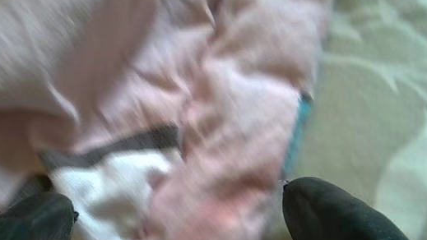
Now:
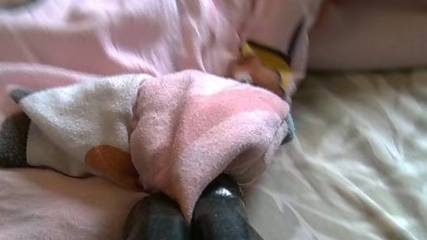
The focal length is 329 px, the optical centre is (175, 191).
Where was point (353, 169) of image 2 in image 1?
out of view
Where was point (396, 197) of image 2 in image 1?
out of view
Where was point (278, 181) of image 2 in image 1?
[379, 44]
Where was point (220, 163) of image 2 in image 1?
moved
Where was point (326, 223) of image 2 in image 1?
out of view
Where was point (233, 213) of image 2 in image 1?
on the gripper
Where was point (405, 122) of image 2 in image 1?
out of view
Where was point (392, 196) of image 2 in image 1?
out of view
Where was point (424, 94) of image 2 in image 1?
out of view
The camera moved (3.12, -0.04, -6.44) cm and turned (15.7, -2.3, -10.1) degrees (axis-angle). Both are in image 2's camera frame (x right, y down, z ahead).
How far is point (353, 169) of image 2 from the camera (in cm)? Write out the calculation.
Same point in image 1: out of view, so can't triangulate
Depth ~ 20.0 cm
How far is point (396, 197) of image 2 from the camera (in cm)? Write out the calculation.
Same point in image 1: out of view, so can't triangulate
Depth ~ 18.6 cm
